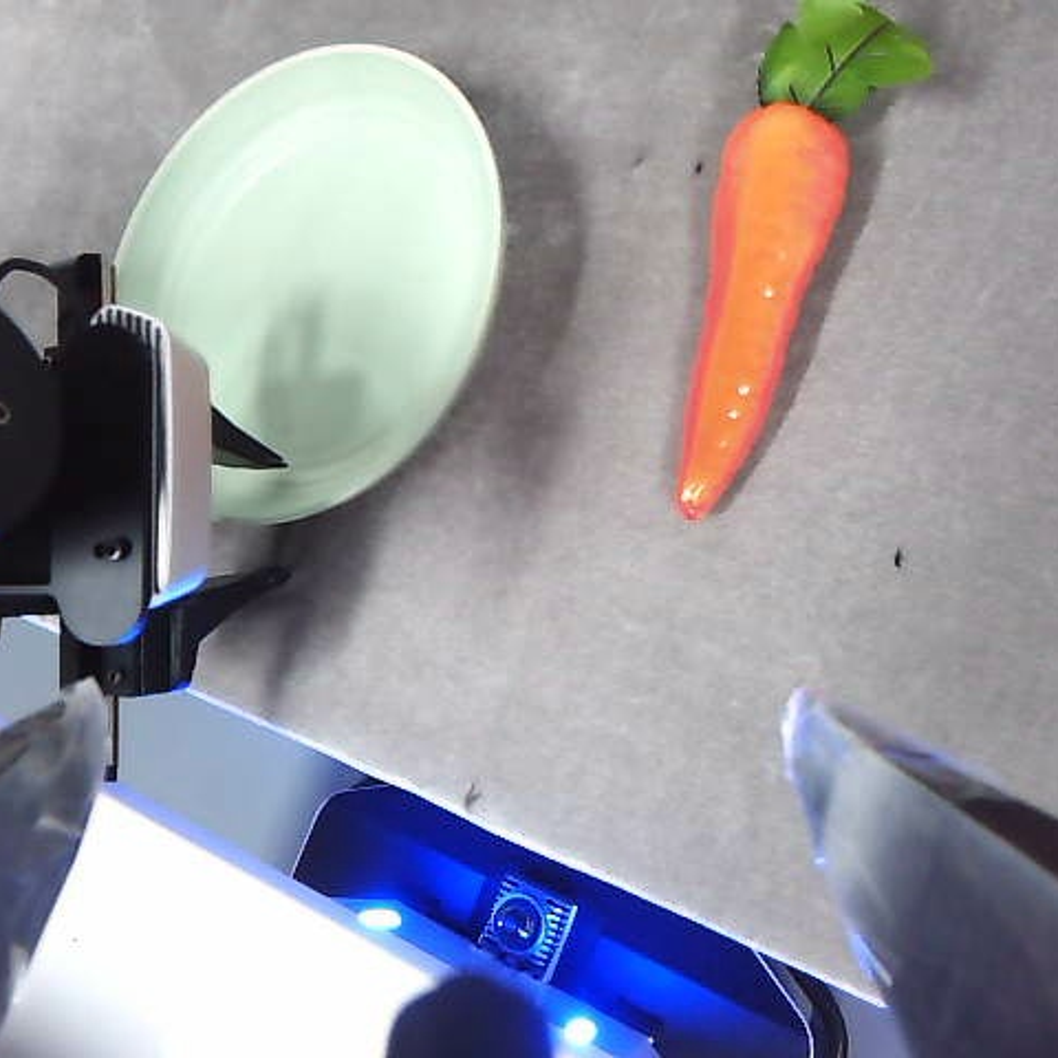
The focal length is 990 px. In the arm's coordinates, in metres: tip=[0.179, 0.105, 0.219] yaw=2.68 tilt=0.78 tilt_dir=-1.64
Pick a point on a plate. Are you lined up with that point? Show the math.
Plate: at (327, 265)
Where the gripper would land if lowered straight down: (678, 812)
Offset right in the picture ≈ -0.135 m
Offset up in the picture ≈ 0.230 m
Picture right, in the arm's axes = (cos(yaw), sin(yaw)) = (cos(2.68), sin(2.68)) = (-0.895, 0.445)
Picture up, in the arm's axes = (-sin(yaw), cos(yaw)) = (-0.445, -0.895)
Move = offset right × picture right + offset up × picture up = -0.135 × (-0.895, 0.445) + 0.230 × (-0.445, -0.895) = (0.018, -0.266) m
Target = tip + move = (0.179, 0.105) + (0.018, -0.266) = (0.197, -0.161) m
Length of the move = √(0.018² + (-0.266)²) = 0.267 m
Lined up (within 0.02 m)? 0.267 ≥ 0.02, so no
